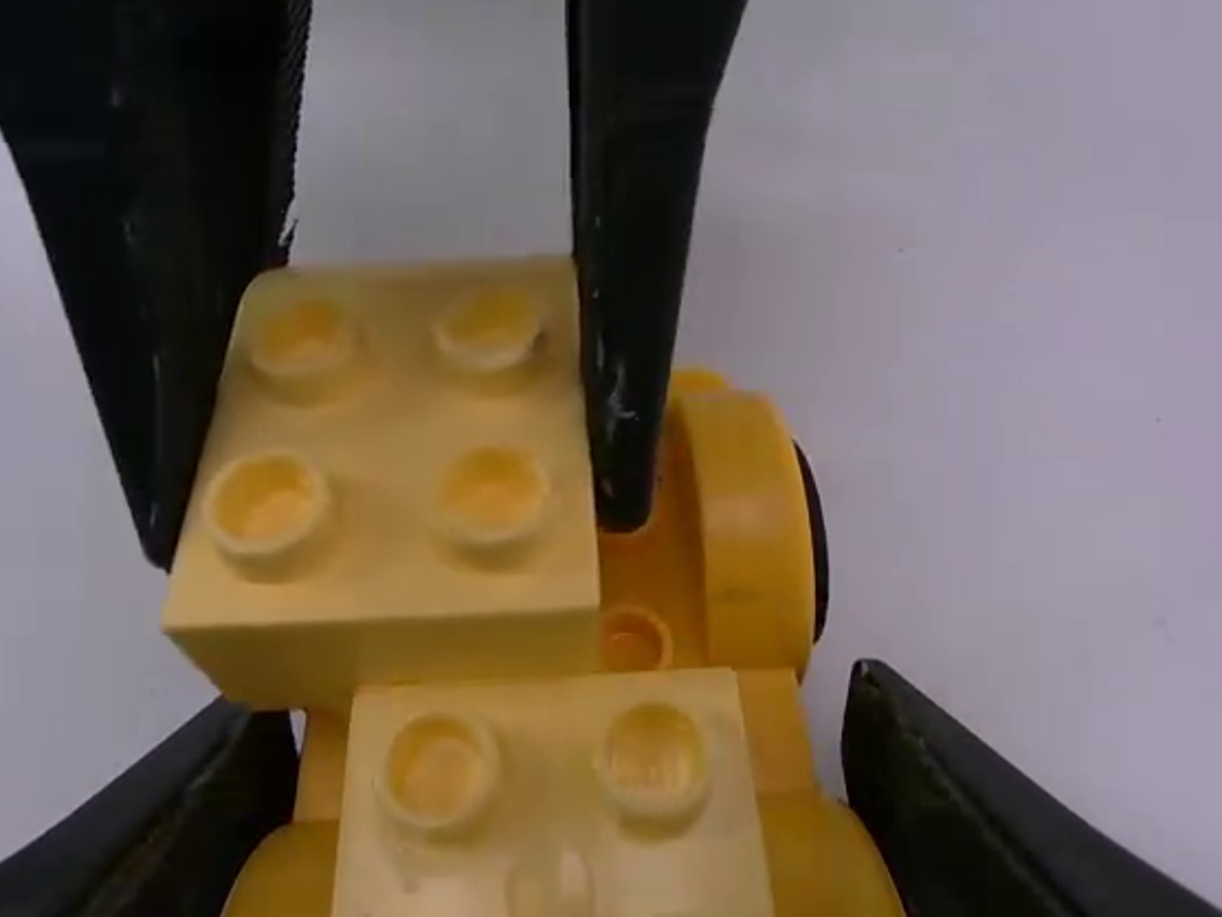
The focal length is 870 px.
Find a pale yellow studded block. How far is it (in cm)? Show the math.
Position in the image: (552, 810)
Edge pixels: (343, 792), (754, 792)
Size in the image = 754 - 343 = 411 px
Real size: about 3.1 cm
Distance from the camera = focal length * real size / size in the image = 870 * 3.1 / 411 = 6.6 cm
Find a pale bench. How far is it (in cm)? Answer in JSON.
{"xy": [1051, 412], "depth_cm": 13.8}
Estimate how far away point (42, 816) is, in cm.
10.3
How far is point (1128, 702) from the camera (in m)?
0.110
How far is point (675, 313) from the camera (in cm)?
6.7
